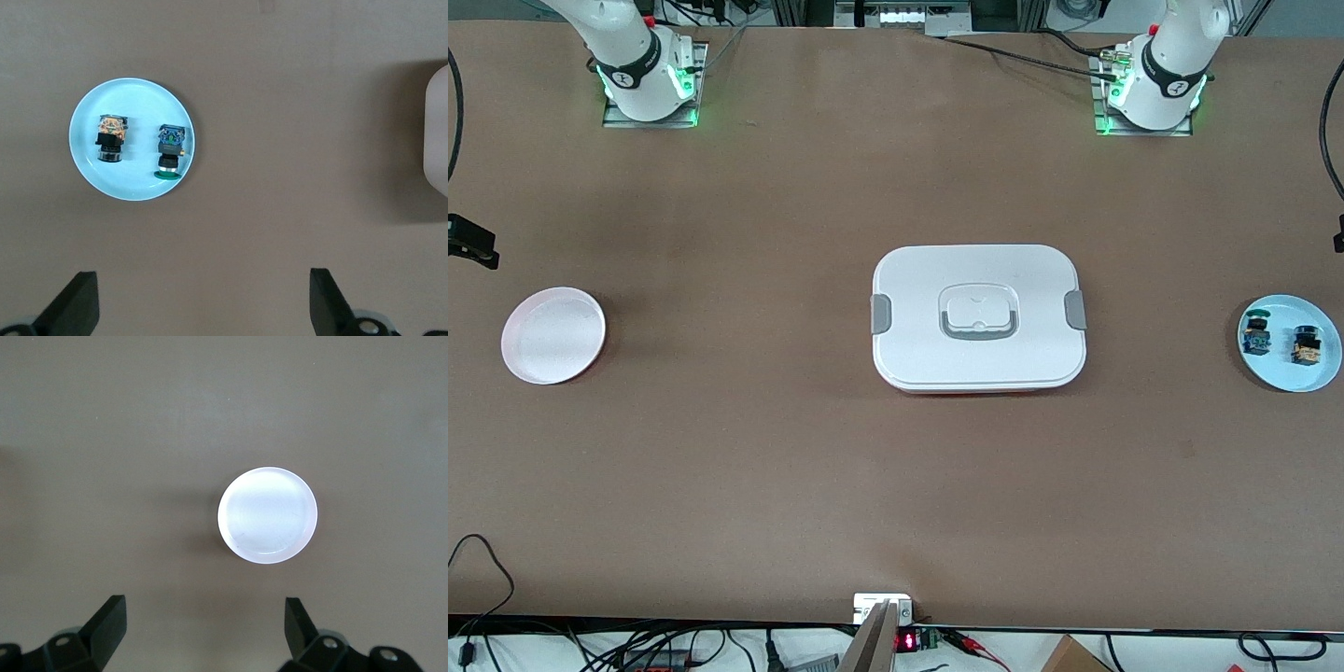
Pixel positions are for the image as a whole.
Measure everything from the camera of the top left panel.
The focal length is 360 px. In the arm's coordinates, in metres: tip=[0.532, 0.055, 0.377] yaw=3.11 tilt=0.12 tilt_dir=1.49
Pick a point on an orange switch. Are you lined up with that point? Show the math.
Orange switch: at (110, 137)
Going straight down, the gripper lands at: (223, 129)
Offset right in the picture ≈ -0.159 m
Offset up in the picture ≈ -0.002 m
Picture right, in the arm's axes = (cos(yaw), sin(yaw)) = (cos(3.11), sin(3.11)) = (-1.000, 0.032)
Picture up, in the arm's axes = (-sin(yaw), cos(yaw)) = (-0.032, -1.000)
Move = offset right * picture right + offset up * picture up = -0.159 * (-1.000, 0.032) + (-0.002) * (-0.032, -1.000) = (0.159, -0.003) m
Target = tip + move = (0.532, 0.055) + (0.159, -0.003) = (0.691, 0.052) m
Length of the move = sqrt(0.159^2 + (-0.003)^2) = 0.159 m
Lined up (within 0.02 m)? 0.159 >= 0.02, so no
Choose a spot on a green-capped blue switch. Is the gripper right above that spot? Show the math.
Green-capped blue switch: at (171, 151)
Going straight down, the gripper lands at: (223, 129)
Offset right in the picture ≈ -0.074 m
Offset up in the picture ≈ -0.025 m
Picture right, in the arm's axes = (cos(yaw), sin(yaw)) = (cos(3.11), sin(3.11)) = (-1.000, 0.032)
Picture up, in the arm's axes = (-sin(yaw), cos(yaw)) = (-0.032, -1.000)
Move = offset right * picture right + offset up * picture up = -0.074 * (-1.000, 0.032) + (-0.025) * (-0.032, -1.000) = (0.075, 0.023) m
Target = tip + move = (0.532, 0.055) + (0.075, 0.023) = (0.607, 0.078) m
Length of the move = sqrt(0.075^2 + 0.023^2) = 0.078 m
Lined up (within 0.02 m)? 0.078 >= 0.02, so no
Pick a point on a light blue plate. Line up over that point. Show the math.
Light blue plate: at (134, 186)
Going straight down, the gripper lands at: (223, 129)
Offset right in the picture ≈ -0.138 m
Offset up in the picture ≈ -0.085 m
Picture right, in the arm's axes = (cos(yaw), sin(yaw)) = (cos(3.11), sin(3.11)) = (-1.000, 0.032)
Picture up, in the arm's axes = (-sin(yaw), cos(yaw)) = (-0.032, -1.000)
Move = offset right * picture right + offset up * picture up = -0.138 * (-1.000, 0.032) + (-0.085) * (-0.032, -1.000) = (0.141, 0.081) m
Target = tip + move = (0.532, 0.055) + (0.141, 0.081) = (0.673, 0.136) m
Length of the move = sqrt(0.141^2 + 0.081^2) = 0.163 m
Lined up before moving (within 0.02 m)? 0.163 >= 0.02, so no
